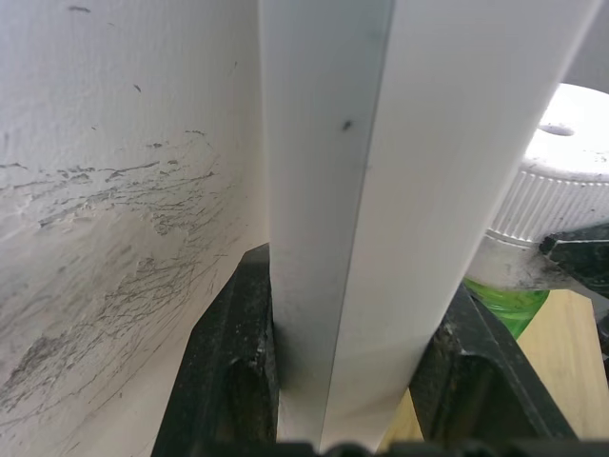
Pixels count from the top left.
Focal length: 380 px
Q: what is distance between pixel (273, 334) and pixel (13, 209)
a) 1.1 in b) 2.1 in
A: b
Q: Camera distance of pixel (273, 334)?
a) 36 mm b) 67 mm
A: b
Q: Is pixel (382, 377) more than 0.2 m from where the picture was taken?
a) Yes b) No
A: b
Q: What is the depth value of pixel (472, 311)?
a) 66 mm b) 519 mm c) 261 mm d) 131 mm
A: a
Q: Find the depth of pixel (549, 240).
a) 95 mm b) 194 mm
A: a
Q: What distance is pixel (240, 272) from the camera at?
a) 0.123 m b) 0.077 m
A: b
